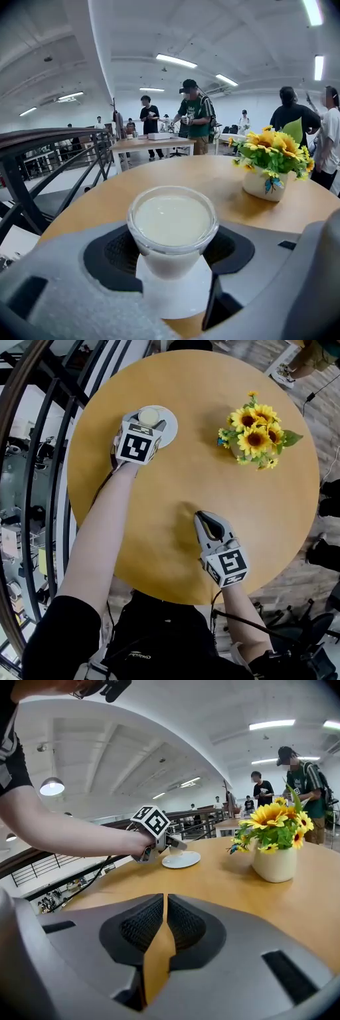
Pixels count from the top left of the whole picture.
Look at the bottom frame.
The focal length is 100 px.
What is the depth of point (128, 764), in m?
3.439
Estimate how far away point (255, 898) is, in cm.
14.3
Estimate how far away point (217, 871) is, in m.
0.273
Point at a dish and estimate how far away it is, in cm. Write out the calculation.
Pixel: (180, 859)
Endpoints: (161, 861), (200, 857)
Span in the image = sqrt((200 - 161)^2 + (861 - 857)^2) = 39 px
True span ≈ 15.3 cm
Distance = focal length * true span / span in the image = 100 * 15.3 / 39 = 39.2 cm
